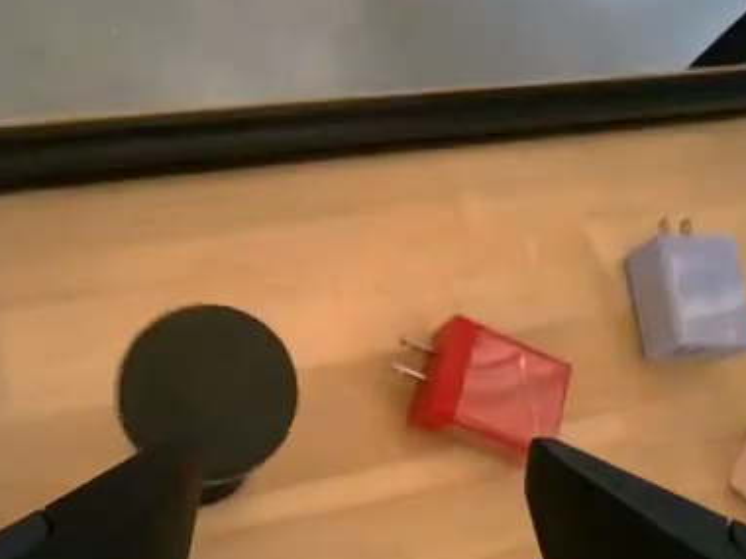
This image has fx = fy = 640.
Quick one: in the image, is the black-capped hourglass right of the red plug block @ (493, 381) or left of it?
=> left
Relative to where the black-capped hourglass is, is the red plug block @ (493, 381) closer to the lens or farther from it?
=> farther
